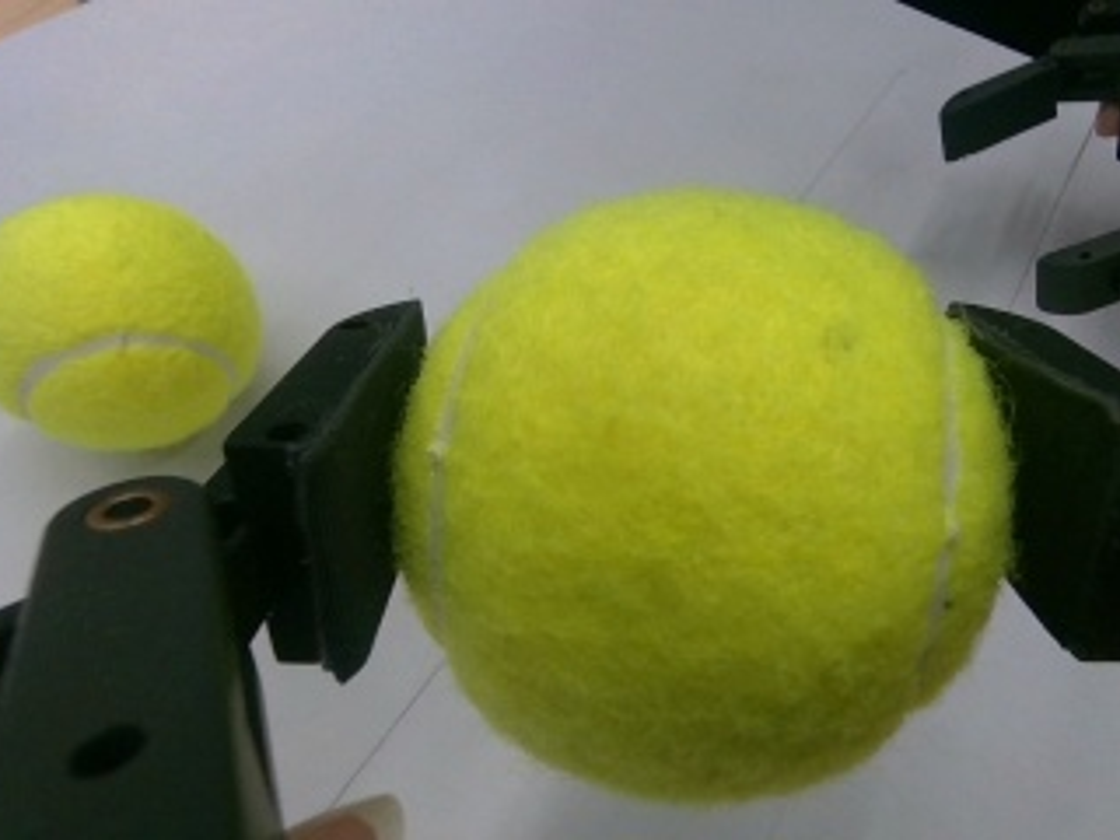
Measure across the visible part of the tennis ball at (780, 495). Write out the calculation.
Actual size: about 6.9 cm
Opposite edges: (397, 495), (1009, 495)
Size in the image = 1009 - 397 = 612 px
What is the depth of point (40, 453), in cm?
21.2
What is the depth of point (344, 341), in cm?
9.7
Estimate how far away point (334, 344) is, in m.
0.097
